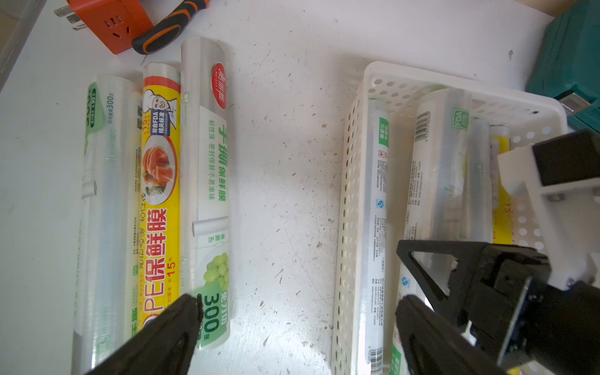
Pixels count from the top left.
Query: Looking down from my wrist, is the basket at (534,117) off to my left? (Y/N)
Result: N
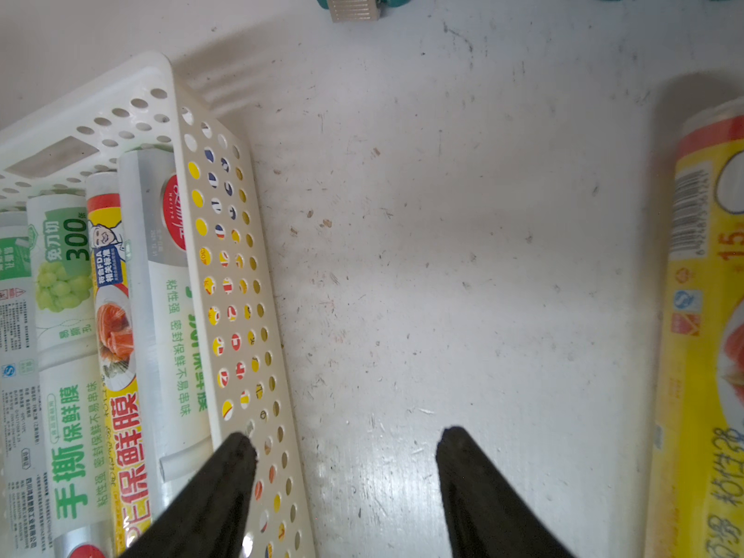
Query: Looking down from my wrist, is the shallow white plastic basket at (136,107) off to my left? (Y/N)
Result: Y
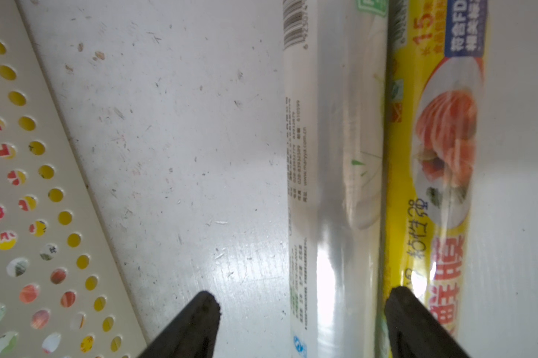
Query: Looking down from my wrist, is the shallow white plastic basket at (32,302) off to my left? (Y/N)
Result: Y
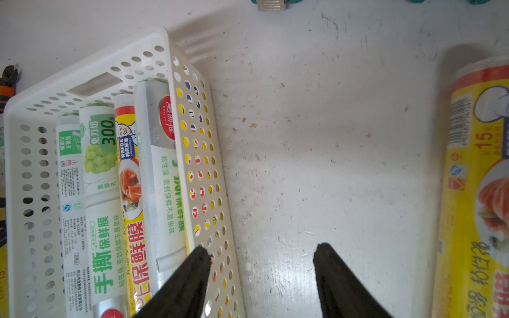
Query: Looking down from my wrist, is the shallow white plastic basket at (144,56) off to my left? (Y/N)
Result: Y
